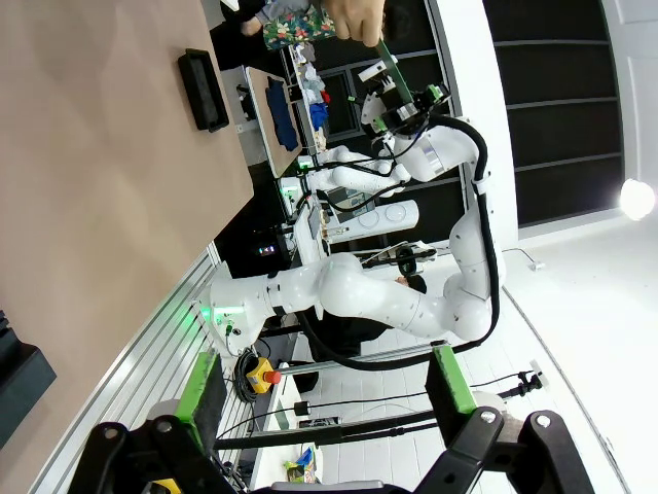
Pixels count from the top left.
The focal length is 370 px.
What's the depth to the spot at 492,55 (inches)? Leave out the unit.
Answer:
154.3
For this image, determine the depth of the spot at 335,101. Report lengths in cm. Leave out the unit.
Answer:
443.6
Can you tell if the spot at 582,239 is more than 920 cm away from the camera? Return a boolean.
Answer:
false
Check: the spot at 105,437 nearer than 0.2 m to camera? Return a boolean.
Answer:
true
